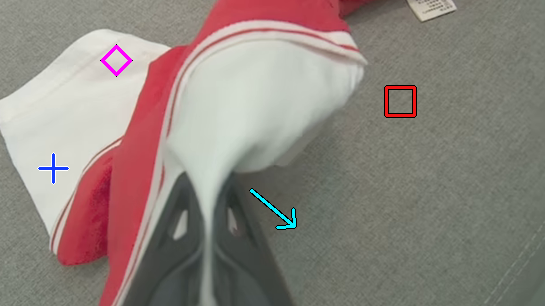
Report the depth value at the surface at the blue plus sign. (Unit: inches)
Approx. 10.0 in
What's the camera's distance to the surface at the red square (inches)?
Approx. 11.2 in
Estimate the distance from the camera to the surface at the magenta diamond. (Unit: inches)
Approx. 11.0 in
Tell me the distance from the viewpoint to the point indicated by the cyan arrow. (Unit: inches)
Approx. 9.9 in
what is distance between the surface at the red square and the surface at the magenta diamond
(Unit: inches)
Approx. 7.1 in
